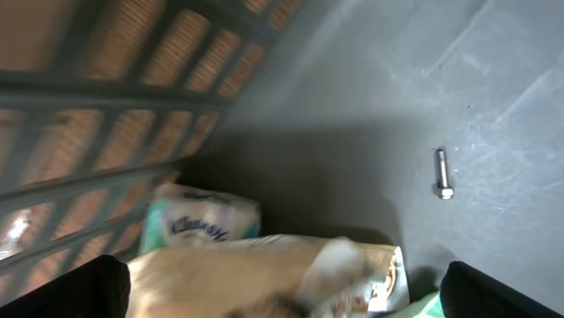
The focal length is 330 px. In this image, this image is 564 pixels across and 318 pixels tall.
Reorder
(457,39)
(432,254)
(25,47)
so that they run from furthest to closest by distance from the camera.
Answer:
(432,254) > (457,39) > (25,47)

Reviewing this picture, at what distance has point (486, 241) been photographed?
0.158 m

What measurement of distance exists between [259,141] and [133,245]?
9.3 centimetres

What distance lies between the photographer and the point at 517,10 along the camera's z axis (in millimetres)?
136

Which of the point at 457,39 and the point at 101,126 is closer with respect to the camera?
the point at 101,126

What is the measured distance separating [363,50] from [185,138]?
0.299 ft

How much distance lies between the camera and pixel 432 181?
15.8 centimetres

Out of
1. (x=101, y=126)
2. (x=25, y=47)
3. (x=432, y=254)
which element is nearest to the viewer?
(x=25, y=47)

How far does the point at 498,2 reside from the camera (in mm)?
137

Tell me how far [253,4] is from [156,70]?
41 millimetres

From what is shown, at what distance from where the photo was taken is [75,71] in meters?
0.078

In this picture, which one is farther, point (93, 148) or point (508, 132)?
point (508, 132)

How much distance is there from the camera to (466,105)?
0.485 feet

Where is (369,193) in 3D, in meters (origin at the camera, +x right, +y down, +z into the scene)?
(0.044, 0.017, 0.166)

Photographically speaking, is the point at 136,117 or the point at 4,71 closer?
the point at 4,71

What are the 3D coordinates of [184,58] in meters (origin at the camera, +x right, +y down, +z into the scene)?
(-0.032, -0.032, 0.106)

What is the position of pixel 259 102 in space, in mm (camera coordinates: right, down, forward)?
(-12, -29, 166)

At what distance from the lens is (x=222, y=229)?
0.158 m

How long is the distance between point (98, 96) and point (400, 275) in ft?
0.509

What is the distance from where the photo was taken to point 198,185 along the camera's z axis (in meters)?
0.180

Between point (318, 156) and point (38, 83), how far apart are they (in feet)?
0.396

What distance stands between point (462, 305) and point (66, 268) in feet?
0.508

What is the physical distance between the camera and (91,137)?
9.8 cm
